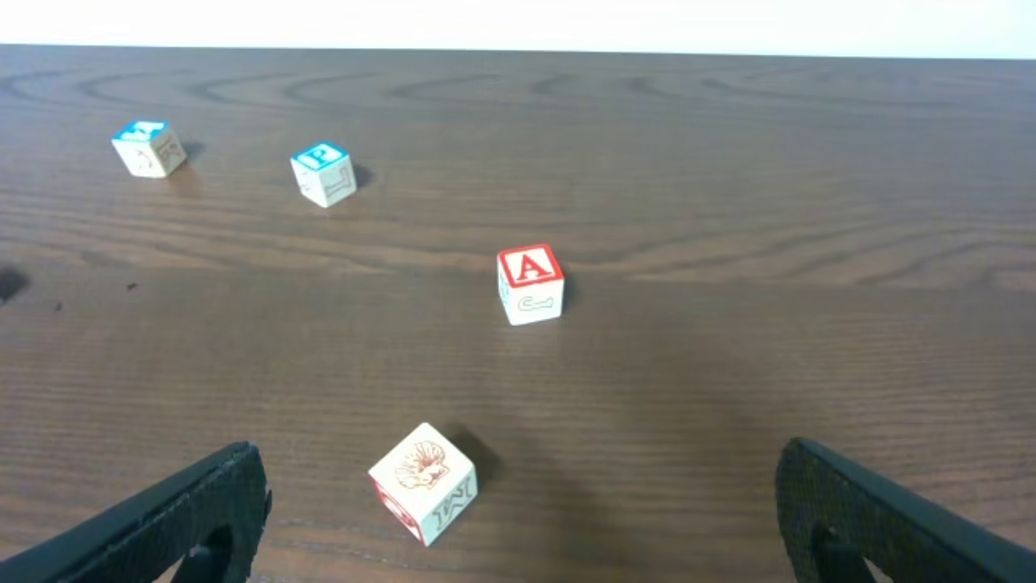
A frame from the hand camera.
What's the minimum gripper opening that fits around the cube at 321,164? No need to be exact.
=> 4 cm
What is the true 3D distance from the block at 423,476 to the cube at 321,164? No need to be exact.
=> 24 cm
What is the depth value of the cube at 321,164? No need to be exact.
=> 35 cm
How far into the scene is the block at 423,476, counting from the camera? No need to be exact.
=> 20 cm
